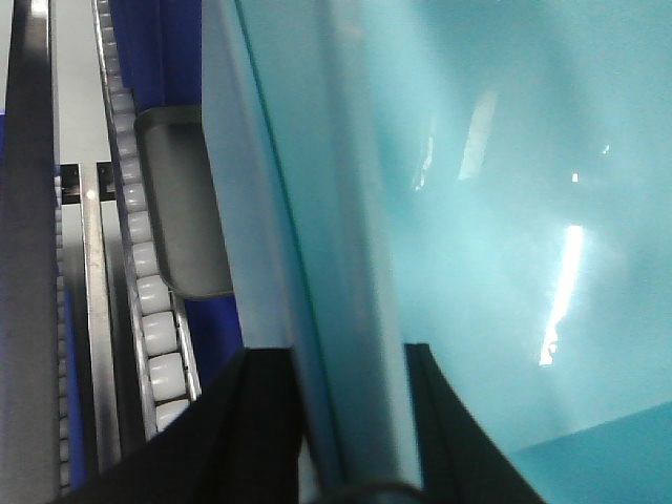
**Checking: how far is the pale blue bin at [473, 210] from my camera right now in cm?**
It's about 23 centimetres away.

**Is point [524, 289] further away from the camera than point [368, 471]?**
yes

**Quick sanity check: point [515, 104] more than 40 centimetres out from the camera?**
no

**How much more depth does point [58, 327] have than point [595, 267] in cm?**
Roughly 14 centimetres farther from the camera.

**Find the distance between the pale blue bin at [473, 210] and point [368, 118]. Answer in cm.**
The distance is about 16 centimetres.

